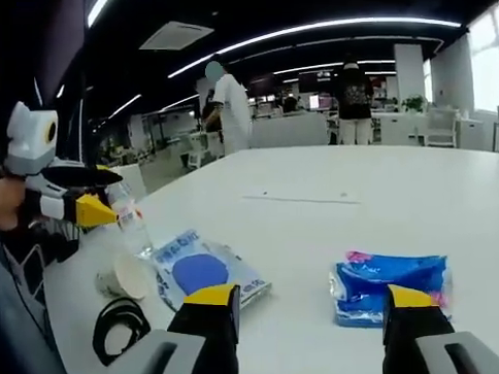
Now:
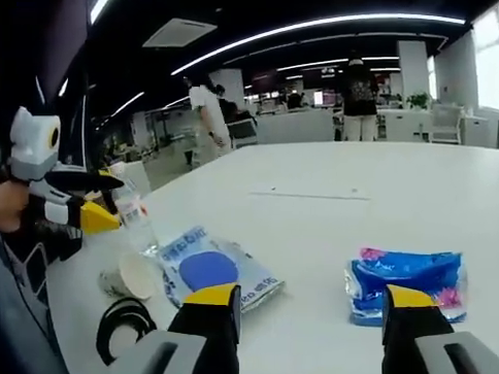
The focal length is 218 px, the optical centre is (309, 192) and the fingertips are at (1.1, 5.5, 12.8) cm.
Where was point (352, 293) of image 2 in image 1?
[336, 295]
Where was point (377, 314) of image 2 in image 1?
[361, 316]
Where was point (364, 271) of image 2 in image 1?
[349, 274]
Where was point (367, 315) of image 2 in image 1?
[351, 317]
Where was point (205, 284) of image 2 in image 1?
[201, 285]
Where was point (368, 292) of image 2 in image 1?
[353, 294]
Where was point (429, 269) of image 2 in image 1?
[414, 272]
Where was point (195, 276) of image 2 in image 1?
[187, 278]
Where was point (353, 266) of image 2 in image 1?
[338, 269]
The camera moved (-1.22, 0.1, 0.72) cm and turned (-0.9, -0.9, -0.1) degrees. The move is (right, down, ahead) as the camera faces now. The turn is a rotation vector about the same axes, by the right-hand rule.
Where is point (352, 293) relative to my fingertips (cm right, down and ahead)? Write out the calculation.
Same point in image 1: (336, 295)
Lens distortion: too large to triangulate
Depth by eye ≈ 20.4 cm
Right of the camera ≈ 4.4 cm
Down from the camera ≈ 10.3 cm
From the fingertips = (right, down, depth) - fingertips = (4.4, 10.3, 20.4) - (1.1, 5.5, 12.8) = (3.3, 4.8, 7.6) cm
If I closed now, would that point be between the fingertips? no
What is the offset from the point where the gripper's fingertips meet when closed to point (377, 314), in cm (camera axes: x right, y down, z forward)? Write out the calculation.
Same point in image 1: (361, 316)
Lens distortion: too large to triangulate
Depth by eye ≈ 18.7 cm
Right of the camera ≈ 6.9 cm
Down from the camera ≈ 12.3 cm
From the fingertips = (right, down, depth) - fingertips = (6.9, 12.3, 18.7) - (1.1, 5.5, 12.8) = (5.8, 6.8, 5.9) cm
If I closed now, would that point be between the fingertips? no
